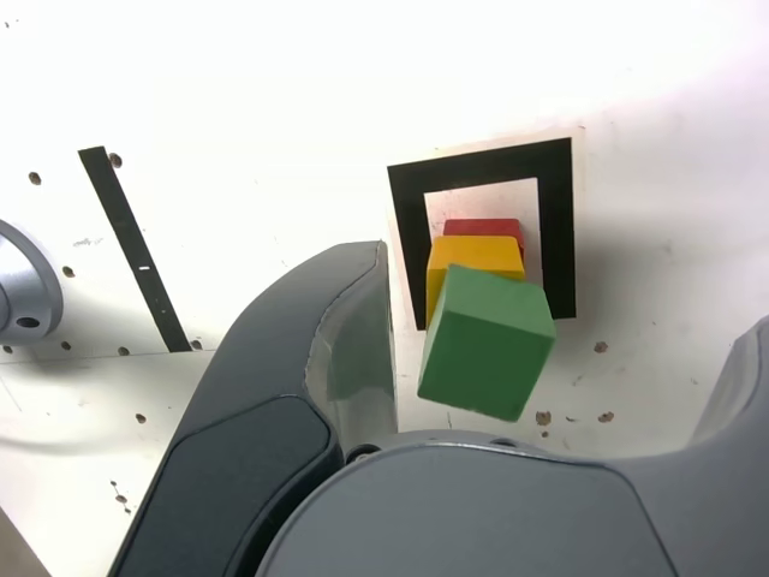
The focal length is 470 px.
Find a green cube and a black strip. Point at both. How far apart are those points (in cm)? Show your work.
Green cube: pixel (489, 341), depth: about 16.8 cm
Black strip: pixel (94, 159), depth: about 29.1 cm
Difference in the image plane: about 24.0 cm
Depth difference = 29.1 - 16.8 = 12.3 cm
Total distance = sqrt(difference in the image plane^2 + depth difference^2) = sqrt(24.0^2 + 12.3^2) = 27.0 cm
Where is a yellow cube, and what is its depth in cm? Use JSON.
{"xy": [495, 255], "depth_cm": 20.7}
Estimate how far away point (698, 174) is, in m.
0.238
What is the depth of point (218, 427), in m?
0.073
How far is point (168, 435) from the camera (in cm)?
39.3
